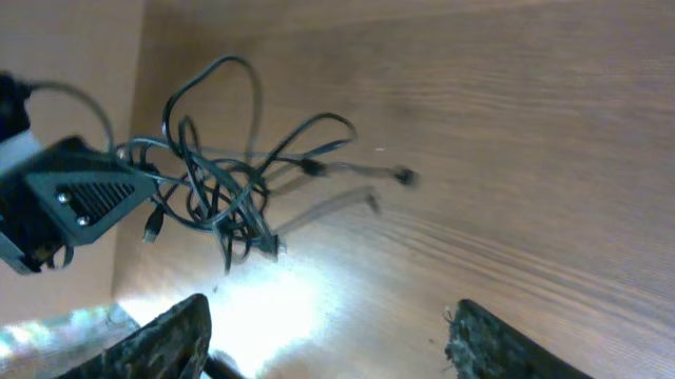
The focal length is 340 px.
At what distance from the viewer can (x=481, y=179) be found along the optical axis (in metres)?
0.354

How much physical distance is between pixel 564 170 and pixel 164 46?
81.5cm

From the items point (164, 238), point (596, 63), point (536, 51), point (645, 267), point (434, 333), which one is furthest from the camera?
point (164, 238)

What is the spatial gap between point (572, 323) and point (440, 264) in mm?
127

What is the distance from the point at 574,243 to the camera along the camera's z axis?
30.5 centimetres

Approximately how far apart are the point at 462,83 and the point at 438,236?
0.554 ft

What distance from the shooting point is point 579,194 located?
30.4 centimetres

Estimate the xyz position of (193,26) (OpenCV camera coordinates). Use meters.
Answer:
(-0.289, -0.333, 0.697)

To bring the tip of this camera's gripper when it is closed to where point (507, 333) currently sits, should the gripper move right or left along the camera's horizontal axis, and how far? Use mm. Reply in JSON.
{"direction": "right", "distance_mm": 36}

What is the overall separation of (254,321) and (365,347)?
21.3cm

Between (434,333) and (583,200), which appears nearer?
(583,200)

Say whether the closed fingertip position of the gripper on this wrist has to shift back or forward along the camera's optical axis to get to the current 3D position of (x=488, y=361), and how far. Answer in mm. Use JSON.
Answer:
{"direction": "back", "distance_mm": 21}

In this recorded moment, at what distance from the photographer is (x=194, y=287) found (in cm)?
66.7

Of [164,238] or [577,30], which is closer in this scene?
[577,30]

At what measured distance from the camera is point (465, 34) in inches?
14.50

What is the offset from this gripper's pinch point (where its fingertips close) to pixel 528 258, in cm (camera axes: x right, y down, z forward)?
(18.7, 3.2, 23.2)

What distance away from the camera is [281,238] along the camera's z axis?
52.7 cm

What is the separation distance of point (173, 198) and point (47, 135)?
316mm

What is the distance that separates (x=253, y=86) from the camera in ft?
1.896

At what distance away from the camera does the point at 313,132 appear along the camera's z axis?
493mm

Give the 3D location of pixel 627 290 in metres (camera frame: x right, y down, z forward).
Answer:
(0.244, 0.085, 0.282)

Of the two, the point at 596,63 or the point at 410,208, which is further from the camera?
the point at 410,208

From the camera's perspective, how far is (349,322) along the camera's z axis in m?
0.447

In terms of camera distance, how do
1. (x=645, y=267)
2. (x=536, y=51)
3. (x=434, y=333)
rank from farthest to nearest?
(x=434, y=333)
(x=536, y=51)
(x=645, y=267)

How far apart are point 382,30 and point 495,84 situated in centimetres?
16.2

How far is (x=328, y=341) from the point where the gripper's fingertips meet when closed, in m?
0.411

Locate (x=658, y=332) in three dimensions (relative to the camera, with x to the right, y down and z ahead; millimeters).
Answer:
(258, 114, 271)
